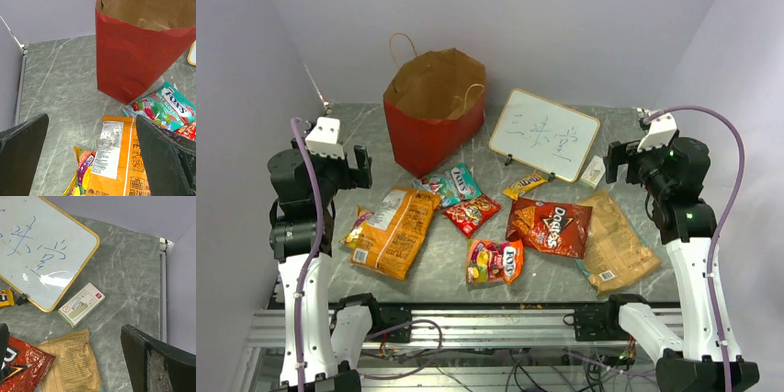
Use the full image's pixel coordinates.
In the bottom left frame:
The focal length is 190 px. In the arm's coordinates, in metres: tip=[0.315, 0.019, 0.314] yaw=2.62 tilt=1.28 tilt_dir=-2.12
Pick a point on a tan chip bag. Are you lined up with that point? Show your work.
Tan chip bag: at (68, 383)
Going straight down, the gripper lands at: (55, 361)
Offset right in the image ≈ 0.026 m
Offset up in the image ≈ -0.041 m
Image right, in the arm's axes = (cos(yaw), sin(yaw)) = (cos(2.62), sin(2.62)) = (-0.867, 0.498)
Image up, in the arm's axes = (-sin(yaw), cos(yaw)) = (-0.498, -0.867)
Move = offset right · image right + offset up · image up = 0.026 · (-0.867, 0.498) + (-0.041) · (-0.498, -0.867) = (-0.002, 0.048) m
New position = tip + move = (0.315, 0.019) + (-0.002, 0.048) = (0.313, 0.067) m
Distance to move = √((-0.002)² + 0.048²) = 0.048 m
Lined up (within 0.02 m)? 0.048 ≥ 0.02, so no
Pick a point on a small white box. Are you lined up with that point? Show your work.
Small white box: at (81, 304)
Going straight down, the gripper lands at: (55, 361)
Offset right in the image ≈ 0.055 m
Offset up in the image ≈ 0.133 m
Image right, in the arm's axes = (cos(yaw), sin(yaw)) = (cos(2.62), sin(2.62)) = (-0.867, 0.498)
Image up, in the arm's axes = (-sin(yaw), cos(yaw)) = (-0.498, -0.867)
Move = offset right · image right + offset up · image up = 0.055 · (-0.867, 0.498) + 0.133 · (-0.498, -0.867) = (-0.114, -0.088) m
New position = tip + move = (0.315, 0.019) + (-0.114, -0.088) = (0.201, -0.069) m
Distance to move = √((-0.114)² + (-0.088)²) = 0.144 m
Lined up (within 0.02 m)? 0.144 ≥ 0.02, so no
